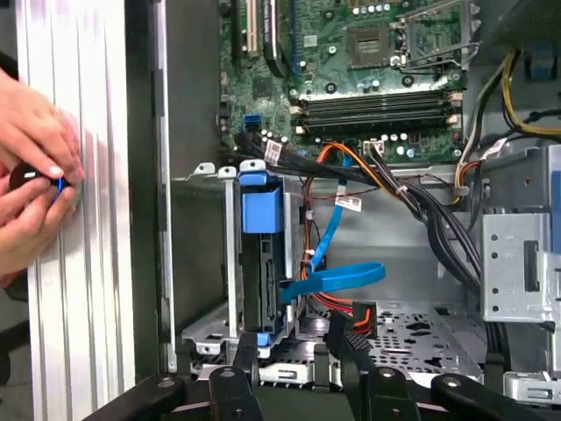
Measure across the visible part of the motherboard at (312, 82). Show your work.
True span ≈ 25.1 cm
Edges: (220, 82), (466, 82)
Span in the image = 466 − 220 = 246 px
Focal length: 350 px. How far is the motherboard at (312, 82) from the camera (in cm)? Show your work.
Depth = focal length × true span / span in the image = 350 × 25.1 / 246 = 35.7 cm
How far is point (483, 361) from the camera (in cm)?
21.9
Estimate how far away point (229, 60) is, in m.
0.38
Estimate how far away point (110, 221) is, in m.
0.44
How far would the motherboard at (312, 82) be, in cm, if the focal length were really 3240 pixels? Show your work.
Depth = focal length × true span / span in the image = 3240 × 25.1 / 246 = 330.6 cm
